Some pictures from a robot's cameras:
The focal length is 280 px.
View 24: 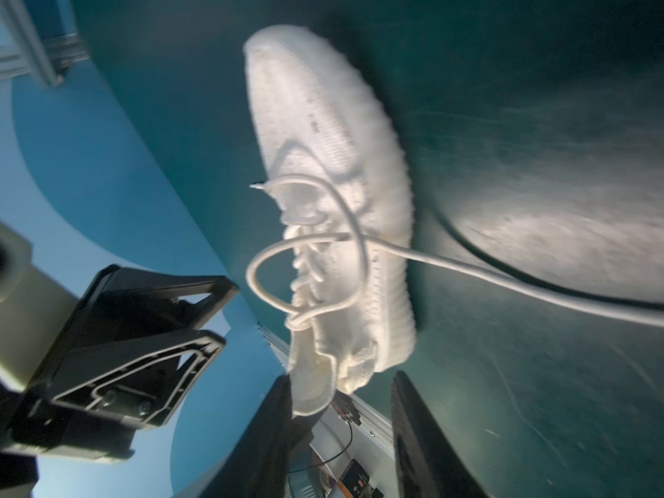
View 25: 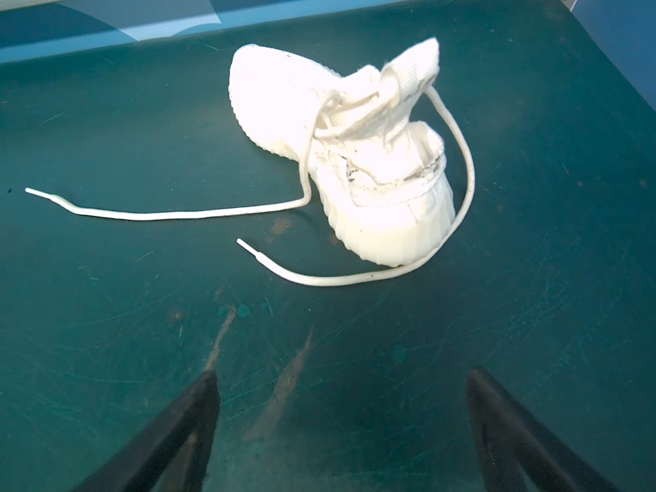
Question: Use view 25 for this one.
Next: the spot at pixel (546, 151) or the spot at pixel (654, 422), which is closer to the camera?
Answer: The spot at pixel (654, 422) is closest.

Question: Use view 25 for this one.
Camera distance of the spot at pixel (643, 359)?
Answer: Somewhere near 14.1 centimetres.

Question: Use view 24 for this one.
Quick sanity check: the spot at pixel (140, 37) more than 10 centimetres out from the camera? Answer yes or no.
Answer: Yes

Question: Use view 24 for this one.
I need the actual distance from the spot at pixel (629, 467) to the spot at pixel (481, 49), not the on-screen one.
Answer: Estimated: 21.6 centimetres.

